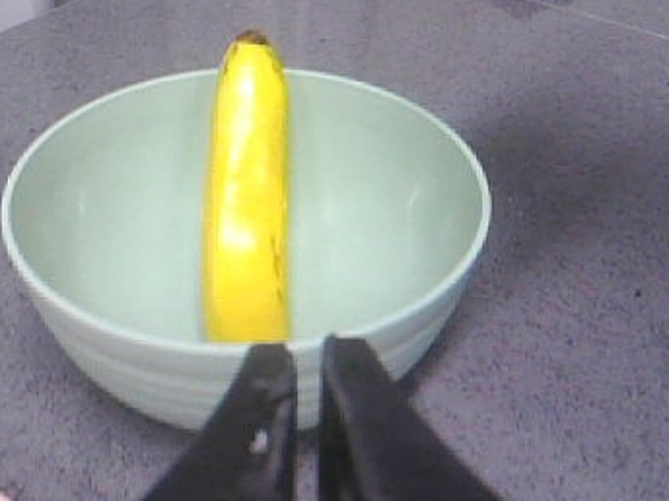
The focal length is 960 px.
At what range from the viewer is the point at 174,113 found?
46.7cm

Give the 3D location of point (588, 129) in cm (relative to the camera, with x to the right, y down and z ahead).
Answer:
(16.3, -7.9, 62.0)

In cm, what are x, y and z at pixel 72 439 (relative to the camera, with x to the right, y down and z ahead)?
(-10.7, 7.7, 39.7)

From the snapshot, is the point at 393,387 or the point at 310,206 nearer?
the point at 393,387

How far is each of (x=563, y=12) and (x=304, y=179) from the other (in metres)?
0.371

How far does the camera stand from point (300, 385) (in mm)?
99

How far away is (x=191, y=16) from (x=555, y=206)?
0.322 m

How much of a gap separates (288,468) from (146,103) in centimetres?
39.0

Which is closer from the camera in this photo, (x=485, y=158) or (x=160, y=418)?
(x=160, y=418)

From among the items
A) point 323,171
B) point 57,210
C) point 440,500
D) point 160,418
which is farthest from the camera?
point 323,171

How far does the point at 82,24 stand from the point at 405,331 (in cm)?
44.0

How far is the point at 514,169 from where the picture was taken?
0.578 metres

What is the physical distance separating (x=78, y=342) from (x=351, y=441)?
27.4cm

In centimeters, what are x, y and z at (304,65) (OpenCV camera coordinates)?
(-2.1, -13.0, 66.5)

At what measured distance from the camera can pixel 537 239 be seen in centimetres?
52.7

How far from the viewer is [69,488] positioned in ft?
1.244

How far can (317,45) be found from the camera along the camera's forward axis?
27.15 inches

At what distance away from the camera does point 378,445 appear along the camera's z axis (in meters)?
0.087

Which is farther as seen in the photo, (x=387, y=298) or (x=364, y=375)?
(x=387, y=298)

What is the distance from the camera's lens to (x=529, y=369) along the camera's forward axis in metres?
0.449

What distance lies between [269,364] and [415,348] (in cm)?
27.9

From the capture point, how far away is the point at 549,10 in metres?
0.756

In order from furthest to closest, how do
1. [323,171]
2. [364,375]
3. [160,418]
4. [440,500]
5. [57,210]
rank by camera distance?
[323,171]
[57,210]
[160,418]
[364,375]
[440,500]
